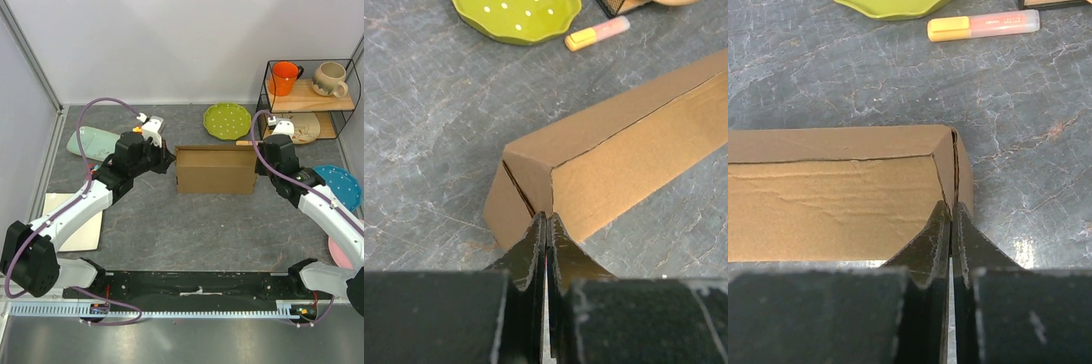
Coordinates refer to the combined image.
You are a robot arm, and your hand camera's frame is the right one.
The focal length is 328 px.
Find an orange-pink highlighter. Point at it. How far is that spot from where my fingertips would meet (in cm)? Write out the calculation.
Where the fingertips would meet: at (952, 209), depth: about 14.9 cm
Orange-pink highlighter: at (984, 25), depth: about 34.1 cm
Ahead = object depth - fingertip depth = 34.1 - 14.9 = 19.2 cm
Right of the fingertips: about 3.1 cm
Down from the fingertips: about -16.5 cm
Distance = sqrt(ahead^2 + right^2 + down^2) = sqrt(19.2^2 + 3.1^2 + (-16.5)^2) = 25.5 cm
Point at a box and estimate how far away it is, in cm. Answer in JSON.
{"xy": [807, 205], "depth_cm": 14.9}
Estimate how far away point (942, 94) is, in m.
0.35
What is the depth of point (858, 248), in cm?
15.1
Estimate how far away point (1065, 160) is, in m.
0.33
